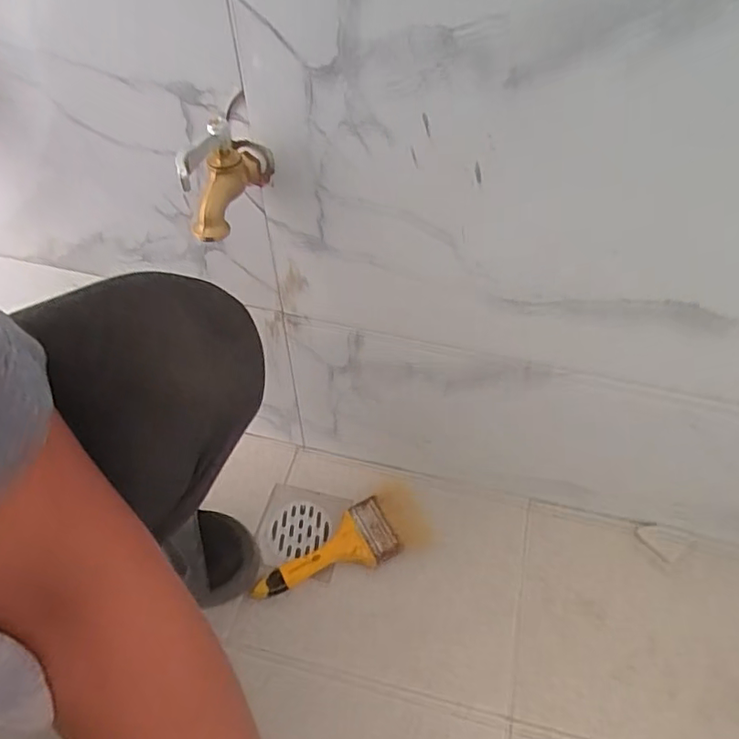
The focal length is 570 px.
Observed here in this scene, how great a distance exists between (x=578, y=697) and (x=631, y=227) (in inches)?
18.52

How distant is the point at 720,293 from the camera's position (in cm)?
39.3

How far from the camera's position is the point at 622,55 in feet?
0.98

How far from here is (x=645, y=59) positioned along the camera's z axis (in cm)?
31.0

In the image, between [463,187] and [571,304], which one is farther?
[571,304]

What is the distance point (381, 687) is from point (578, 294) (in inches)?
17.04

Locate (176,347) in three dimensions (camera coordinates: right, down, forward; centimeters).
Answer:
(-11.0, -1.3, 32.4)

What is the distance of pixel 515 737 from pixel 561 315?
0.41 metres

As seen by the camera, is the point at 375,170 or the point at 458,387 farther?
the point at 458,387

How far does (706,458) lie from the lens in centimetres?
54.9

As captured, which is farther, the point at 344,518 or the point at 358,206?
the point at 344,518

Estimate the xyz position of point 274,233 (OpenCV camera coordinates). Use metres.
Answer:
(-0.076, -0.108, 0.457)

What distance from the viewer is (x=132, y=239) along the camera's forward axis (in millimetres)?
507

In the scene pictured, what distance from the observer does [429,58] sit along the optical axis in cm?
31.9

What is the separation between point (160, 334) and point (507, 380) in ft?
1.05

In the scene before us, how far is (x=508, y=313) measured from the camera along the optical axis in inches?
18.02

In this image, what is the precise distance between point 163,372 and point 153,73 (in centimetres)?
20.2

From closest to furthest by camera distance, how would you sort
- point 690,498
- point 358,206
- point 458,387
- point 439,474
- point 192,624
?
point 192,624, point 358,206, point 458,387, point 690,498, point 439,474

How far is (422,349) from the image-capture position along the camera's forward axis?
1.721 ft

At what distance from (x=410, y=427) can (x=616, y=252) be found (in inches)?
12.06

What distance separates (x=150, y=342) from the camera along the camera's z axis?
1.075 feet

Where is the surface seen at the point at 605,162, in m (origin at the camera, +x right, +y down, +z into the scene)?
(0.152, -0.133, 0.368)

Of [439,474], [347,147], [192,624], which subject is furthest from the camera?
[439,474]
